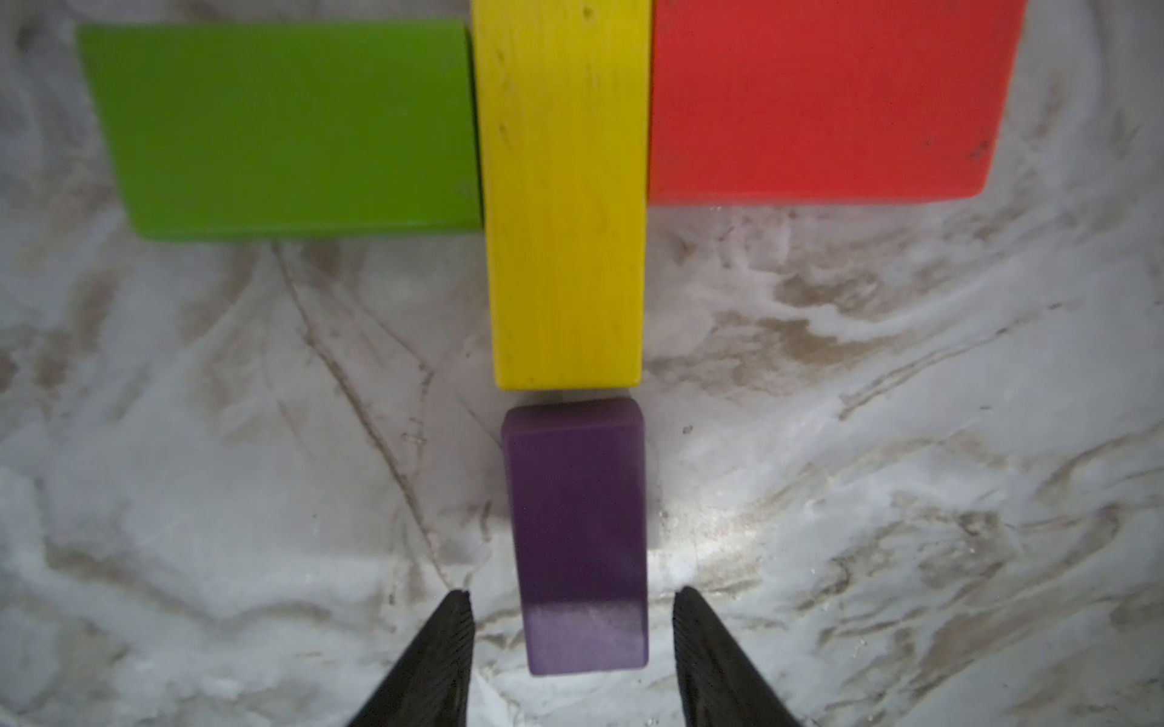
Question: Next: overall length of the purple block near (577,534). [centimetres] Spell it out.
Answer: Six centimetres

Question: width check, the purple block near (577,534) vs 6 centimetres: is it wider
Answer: No

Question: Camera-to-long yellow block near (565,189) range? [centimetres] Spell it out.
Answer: Seven centimetres

